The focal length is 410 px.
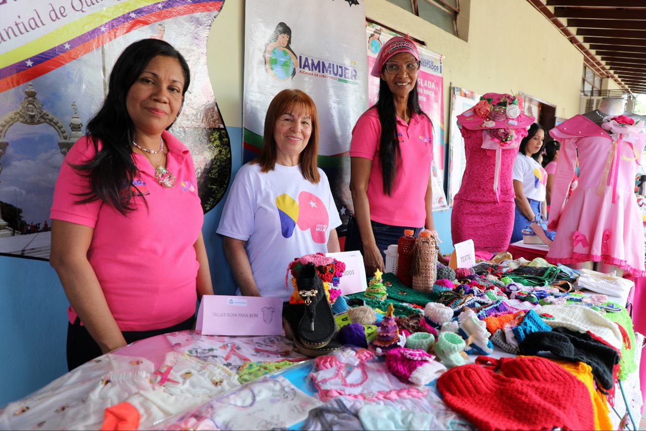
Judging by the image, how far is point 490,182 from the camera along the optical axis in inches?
110

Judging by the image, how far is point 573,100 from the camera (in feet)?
29.8

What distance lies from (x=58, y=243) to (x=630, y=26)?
28.9ft

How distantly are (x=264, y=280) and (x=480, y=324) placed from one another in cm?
89

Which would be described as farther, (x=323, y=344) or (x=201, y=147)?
(x=201, y=147)

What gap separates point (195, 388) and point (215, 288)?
1178 millimetres

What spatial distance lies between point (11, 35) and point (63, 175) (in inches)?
26.2

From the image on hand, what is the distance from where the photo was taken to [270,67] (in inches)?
87.8

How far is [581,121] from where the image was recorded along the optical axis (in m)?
2.76

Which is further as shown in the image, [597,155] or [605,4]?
[605,4]

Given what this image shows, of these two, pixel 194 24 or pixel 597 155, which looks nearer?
pixel 194 24

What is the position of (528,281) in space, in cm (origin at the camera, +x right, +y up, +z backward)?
(93, -30, -185)

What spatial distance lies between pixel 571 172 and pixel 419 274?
194 centimetres

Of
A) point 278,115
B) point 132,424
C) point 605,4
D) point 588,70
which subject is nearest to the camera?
point 132,424

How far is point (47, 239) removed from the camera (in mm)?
1542

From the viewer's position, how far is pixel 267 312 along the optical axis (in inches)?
48.6

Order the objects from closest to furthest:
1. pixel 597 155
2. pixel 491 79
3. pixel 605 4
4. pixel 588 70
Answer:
1. pixel 597 155
2. pixel 491 79
3. pixel 605 4
4. pixel 588 70

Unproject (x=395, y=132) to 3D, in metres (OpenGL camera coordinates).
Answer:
(0.38, 0.43, -2.14)

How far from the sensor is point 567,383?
3.04 ft

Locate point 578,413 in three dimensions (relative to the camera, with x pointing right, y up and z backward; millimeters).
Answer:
(530, -411, -854)

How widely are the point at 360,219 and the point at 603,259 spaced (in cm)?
173

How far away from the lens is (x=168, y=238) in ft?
4.04

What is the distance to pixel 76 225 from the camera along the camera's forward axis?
110 centimetres
